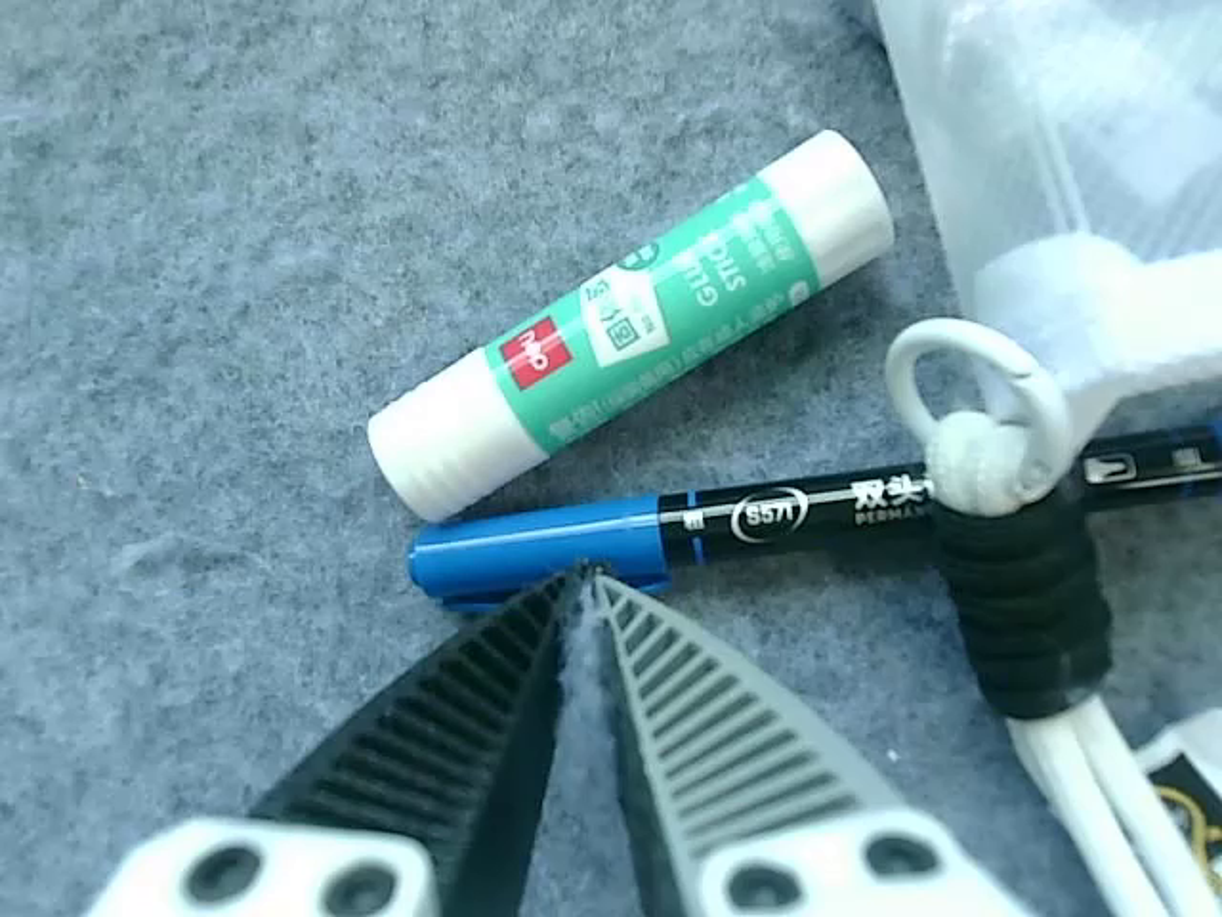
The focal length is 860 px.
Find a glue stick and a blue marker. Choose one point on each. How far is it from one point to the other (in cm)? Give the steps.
Glue stick: at (808, 220), depth ~ 11.9 cm
Blue marker: at (468, 564), depth ~ 13.3 cm
Offset across the image ~ 6.9 cm
Depth offset = 13.3 - 11.9 = 1.4 cm
Distance = sqrt(offset across the image**2 + depth offset**2) = sqrt(6.9**2 + 1.4**2) = 7.0 cm
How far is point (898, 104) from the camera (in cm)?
13.5
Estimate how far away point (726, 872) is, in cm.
7.3
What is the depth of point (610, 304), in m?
0.12
